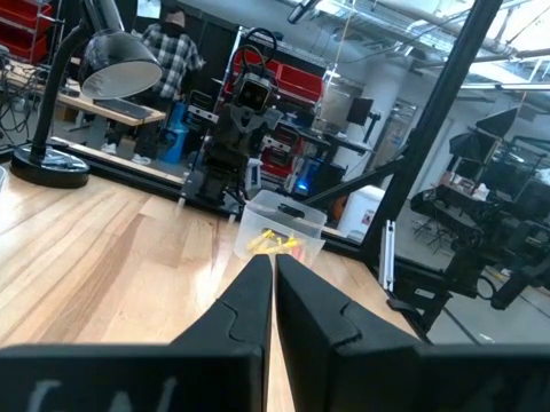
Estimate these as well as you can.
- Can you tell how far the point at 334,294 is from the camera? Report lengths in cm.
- Roughly 8 centimetres.
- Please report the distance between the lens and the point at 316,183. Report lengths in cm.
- Roughly 433 centimetres.
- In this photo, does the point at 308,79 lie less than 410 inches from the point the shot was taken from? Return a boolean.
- True
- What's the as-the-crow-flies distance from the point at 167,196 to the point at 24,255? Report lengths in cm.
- Roughly 37 centimetres.
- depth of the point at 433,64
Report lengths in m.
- Roughly 4.97 metres.
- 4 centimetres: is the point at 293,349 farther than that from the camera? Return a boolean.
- True
